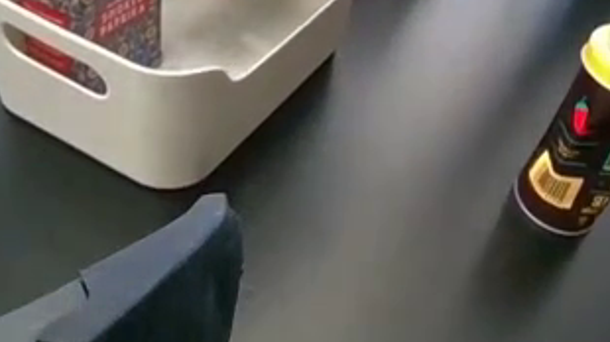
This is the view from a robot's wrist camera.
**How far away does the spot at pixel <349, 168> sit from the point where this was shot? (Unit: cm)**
34.9 cm.

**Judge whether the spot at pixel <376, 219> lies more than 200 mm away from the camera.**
Yep.

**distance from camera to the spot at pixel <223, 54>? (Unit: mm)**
397 mm.

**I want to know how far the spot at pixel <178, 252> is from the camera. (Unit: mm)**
85 mm.

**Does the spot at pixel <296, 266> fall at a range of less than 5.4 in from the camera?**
Nope.

